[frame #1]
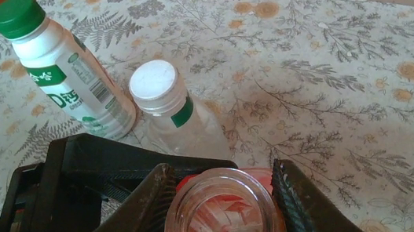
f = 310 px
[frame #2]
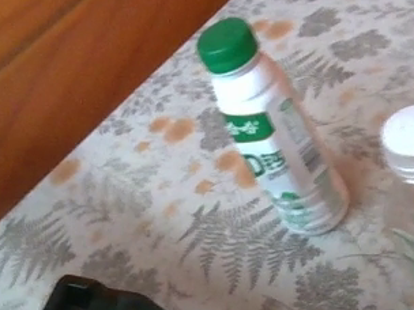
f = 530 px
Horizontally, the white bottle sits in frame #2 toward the right.
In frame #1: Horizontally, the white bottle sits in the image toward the left.
